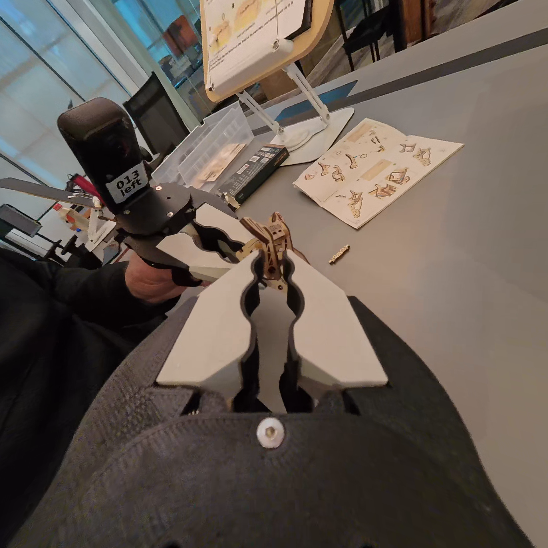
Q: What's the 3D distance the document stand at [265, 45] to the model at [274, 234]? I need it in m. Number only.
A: 0.374
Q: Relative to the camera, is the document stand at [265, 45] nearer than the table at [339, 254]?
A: No.
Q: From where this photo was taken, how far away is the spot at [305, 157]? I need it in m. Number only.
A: 0.468
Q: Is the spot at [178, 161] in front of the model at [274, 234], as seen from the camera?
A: No.
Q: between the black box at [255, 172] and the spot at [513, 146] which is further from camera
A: black box at [255, 172]
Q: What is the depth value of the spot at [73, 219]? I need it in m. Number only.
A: 1.203
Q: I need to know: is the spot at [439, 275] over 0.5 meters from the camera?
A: No.
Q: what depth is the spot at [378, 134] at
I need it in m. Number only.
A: 0.361
